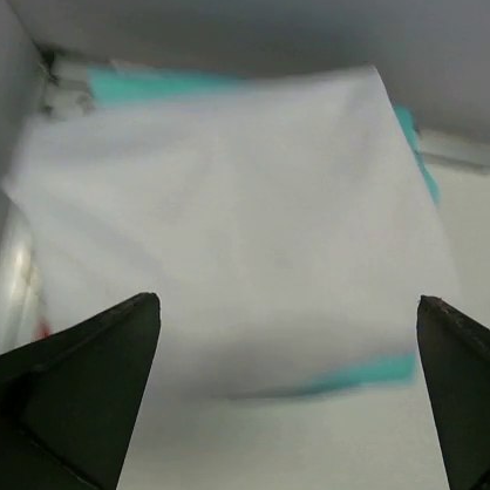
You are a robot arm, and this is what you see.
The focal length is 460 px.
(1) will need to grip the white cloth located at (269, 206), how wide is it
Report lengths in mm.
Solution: 234 millimeters
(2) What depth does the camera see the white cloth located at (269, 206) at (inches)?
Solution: 10.7 inches
